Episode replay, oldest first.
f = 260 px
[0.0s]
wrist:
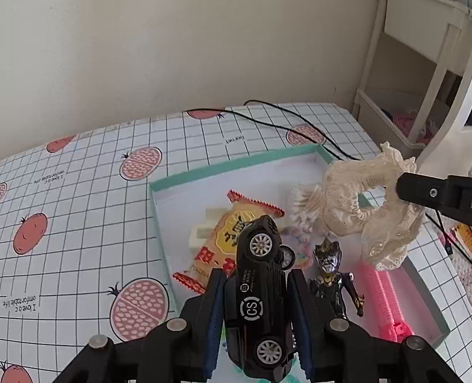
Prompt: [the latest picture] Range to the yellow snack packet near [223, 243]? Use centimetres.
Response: 20.4 cm

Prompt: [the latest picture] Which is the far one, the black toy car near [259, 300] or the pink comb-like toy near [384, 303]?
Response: The pink comb-like toy

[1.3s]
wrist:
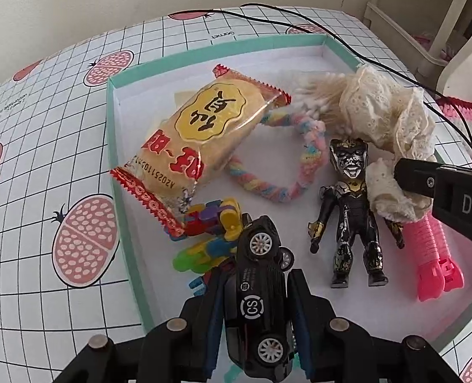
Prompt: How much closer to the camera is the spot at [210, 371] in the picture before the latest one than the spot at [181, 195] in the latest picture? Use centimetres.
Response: 6.1 cm

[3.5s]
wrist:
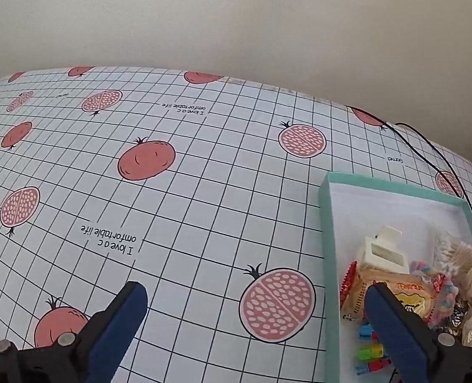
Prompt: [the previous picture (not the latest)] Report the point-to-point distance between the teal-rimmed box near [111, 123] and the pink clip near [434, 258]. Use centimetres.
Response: 24.9 cm

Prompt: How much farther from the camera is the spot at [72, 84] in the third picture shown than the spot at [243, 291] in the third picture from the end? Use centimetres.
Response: 31.3 cm

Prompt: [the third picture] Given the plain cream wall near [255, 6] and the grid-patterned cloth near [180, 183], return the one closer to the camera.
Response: The grid-patterned cloth

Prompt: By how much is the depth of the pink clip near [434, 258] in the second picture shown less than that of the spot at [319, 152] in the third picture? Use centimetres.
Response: 19.4 cm

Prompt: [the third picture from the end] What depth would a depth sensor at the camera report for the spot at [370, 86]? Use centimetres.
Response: 50.7 cm

